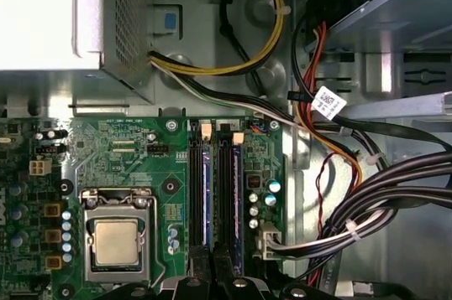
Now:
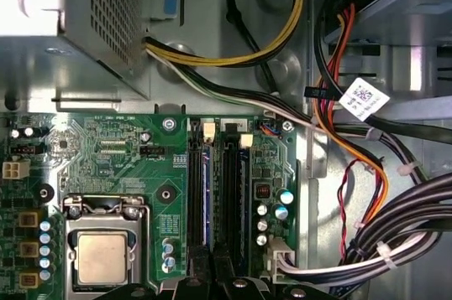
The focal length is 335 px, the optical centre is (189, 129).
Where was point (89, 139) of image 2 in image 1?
[102, 140]
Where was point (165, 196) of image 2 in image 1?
[169, 188]
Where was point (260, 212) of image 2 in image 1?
[251, 200]
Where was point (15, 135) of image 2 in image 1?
[39, 137]
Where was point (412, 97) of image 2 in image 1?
[382, 98]
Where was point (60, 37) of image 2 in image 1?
[101, 69]
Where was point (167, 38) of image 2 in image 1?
[168, 50]
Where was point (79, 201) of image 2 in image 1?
[95, 193]
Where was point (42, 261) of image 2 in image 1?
[64, 246]
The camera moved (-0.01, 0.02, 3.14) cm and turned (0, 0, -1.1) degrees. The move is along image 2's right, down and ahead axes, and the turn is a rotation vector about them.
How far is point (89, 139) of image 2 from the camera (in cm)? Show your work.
In image 1: (102, 140)
Lens distortion: small
With the camera's turn undone = (102, 140) rotated by (0, 0, 1.1) degrees = (102, 138)
Shift in x = 102 - 89 = 13 px
Pixels from centre = 102 - 189 = -87 px
Depth = (focal length * move right - pixels from centre * move ahead) / shift = (335 * (-0.01) - (-87) * 3.14) / 13 = (-3.35 - (-273.18)) / 13 = 269.83 / 13 = 20.8 cm
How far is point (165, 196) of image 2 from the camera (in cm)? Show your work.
In image 1: (169, 188)
Lens distortion: small
With the camera's turn undone = (169, 188) rotated by (0, 0, 1.1) degrees = (168, 188)
Shift in y = 188 - 196 = -8 px, too small to triangulate
Depth ≈ 20.3 cm
